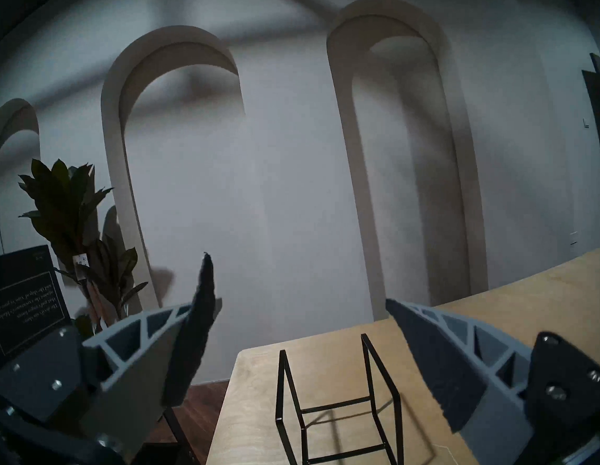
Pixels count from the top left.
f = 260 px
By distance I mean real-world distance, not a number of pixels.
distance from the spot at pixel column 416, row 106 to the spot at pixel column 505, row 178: 0.73 meters.
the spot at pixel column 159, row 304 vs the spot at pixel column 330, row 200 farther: The spot at pixel column 159, row 304.
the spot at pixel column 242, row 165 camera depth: 1.51 meters.
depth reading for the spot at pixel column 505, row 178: 1.42 meters.
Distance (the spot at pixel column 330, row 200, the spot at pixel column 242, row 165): 0.58 meters.
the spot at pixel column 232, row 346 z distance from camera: 1.63 meters.
